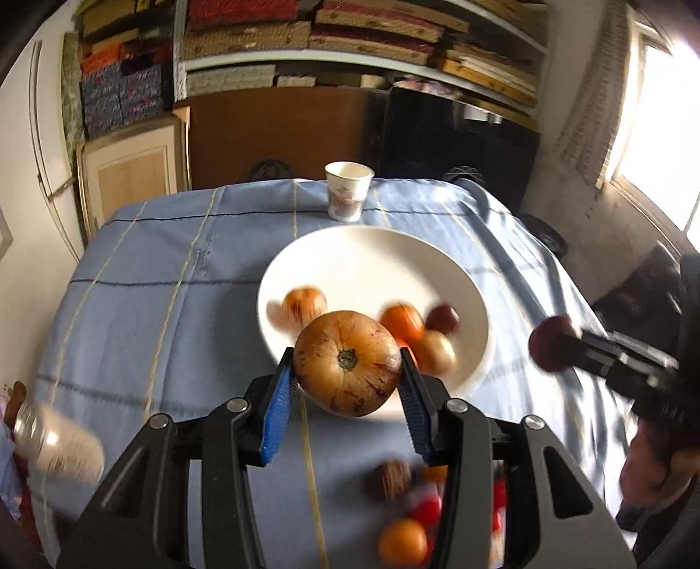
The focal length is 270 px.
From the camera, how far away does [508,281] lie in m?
0.385

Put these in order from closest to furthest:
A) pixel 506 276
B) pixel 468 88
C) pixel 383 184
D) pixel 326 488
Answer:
pixel 326 488 → pixel 506 276 → pixel 383 184 → pixel 468 88

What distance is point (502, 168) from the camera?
121.0cm

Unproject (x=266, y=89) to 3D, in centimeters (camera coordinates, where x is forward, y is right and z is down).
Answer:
(87.3, -33.7, -84.3)

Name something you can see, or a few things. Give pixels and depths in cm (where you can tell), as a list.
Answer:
- white plate [459, 280]: 32.9 cm
- shelves [306, 56]
- blue tablecloth [152, 280]: 30.0 cm
- paper cup [348, 190]: 39.3 cm

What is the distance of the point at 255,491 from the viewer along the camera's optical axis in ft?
0.545

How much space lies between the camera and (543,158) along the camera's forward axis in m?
1.154

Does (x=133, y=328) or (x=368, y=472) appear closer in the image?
(x=368, y=472)

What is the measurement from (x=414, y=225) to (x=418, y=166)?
872 millimetres

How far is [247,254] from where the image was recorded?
0.357m

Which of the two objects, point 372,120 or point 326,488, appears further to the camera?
point 372,120

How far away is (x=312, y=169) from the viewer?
3.833ft

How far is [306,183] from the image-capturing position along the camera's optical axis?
510 mm

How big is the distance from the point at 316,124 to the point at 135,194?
893 millimetres

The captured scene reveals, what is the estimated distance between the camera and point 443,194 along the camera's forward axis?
0.557 m

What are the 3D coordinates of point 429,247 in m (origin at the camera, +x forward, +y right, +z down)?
(0.358, 0.116, -0.058)

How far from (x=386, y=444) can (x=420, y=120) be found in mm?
1223

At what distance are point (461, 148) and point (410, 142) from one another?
284mm
